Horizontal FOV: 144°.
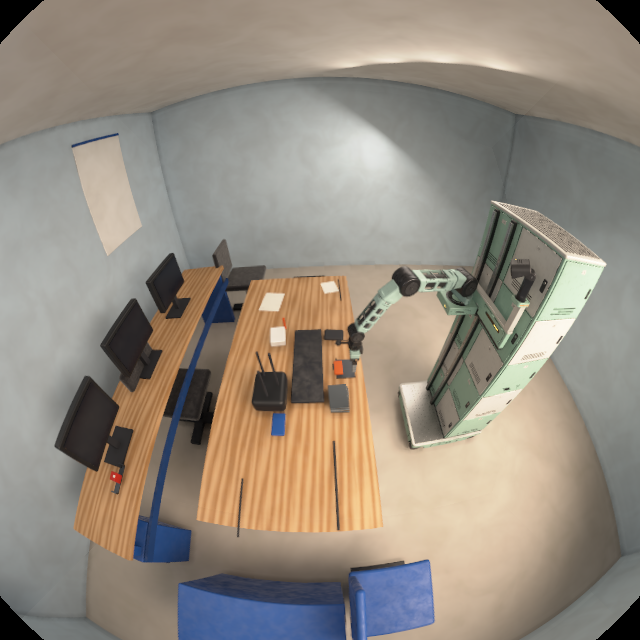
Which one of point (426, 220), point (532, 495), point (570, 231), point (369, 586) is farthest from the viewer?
point (426, 220)

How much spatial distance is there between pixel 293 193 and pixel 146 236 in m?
1.954

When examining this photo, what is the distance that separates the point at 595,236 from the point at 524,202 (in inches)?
50.60

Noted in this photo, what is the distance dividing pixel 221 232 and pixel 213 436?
2993 mm

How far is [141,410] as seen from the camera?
126.2 cm

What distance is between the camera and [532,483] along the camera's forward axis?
1308 millimetres

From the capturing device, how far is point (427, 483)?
5.031 feet

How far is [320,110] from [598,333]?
3.949m

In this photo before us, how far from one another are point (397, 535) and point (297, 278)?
2.214m

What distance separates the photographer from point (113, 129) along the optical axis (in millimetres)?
1492

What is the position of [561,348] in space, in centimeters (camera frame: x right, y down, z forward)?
(288.6, 34.1, 205.9)

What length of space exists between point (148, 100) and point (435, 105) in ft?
10.752

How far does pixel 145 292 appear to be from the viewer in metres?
2.550

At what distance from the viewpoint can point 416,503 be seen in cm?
142.9

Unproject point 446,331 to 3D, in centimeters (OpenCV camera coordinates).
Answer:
(146.1, 13.3, 269.5)

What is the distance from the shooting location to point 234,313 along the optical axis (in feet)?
10.020

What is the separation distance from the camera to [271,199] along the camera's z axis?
306.2 cm

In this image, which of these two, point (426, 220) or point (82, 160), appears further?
point (426, 220)

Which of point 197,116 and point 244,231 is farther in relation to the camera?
point 244,231

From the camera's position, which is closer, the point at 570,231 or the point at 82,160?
the point at 82,160

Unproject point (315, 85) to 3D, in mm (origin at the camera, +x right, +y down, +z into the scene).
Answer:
(-52, -2700, 2054)

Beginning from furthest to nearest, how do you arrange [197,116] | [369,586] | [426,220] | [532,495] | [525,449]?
[426,220] > [197,116] > [525,449] > [532,495] > [369,586]

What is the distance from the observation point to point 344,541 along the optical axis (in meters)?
1.270
